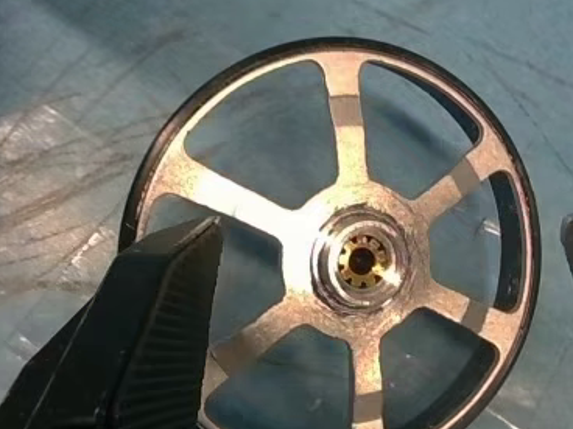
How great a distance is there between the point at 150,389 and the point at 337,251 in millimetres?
46

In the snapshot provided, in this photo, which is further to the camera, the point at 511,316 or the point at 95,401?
the point at 511,316

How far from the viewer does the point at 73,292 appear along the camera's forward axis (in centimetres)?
14.0

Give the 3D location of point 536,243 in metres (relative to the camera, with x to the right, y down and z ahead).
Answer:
(0.049, 0.006, 0.118)

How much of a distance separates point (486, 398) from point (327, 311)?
0.04 meters

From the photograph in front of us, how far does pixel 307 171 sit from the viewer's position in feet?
0.49

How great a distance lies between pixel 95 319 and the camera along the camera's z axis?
7.2cm

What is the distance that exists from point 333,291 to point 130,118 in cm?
7.2

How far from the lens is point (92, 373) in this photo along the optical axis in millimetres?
66

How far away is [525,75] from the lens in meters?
0.16

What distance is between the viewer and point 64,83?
0.496 feet

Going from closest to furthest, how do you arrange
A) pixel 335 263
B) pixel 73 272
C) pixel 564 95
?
pixel 335 263 < pixel 73 272 < pixel 564 95

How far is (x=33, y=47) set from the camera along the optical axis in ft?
0.50

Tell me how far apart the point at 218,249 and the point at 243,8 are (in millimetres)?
87

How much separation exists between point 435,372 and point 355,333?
0.04 metres

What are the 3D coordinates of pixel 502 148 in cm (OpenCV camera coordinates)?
(4.0, -1.2, 11.3)

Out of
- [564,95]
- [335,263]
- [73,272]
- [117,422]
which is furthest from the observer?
[564,95]

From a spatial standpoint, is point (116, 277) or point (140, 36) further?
point (140, 36)

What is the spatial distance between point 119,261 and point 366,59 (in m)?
0.06

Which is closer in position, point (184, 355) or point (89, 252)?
point (184, 355)

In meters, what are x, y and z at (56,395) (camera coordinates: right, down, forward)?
(-0.023, 0.018, 0.065)

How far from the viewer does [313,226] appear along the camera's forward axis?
0.11m

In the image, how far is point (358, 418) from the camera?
120 millimetres
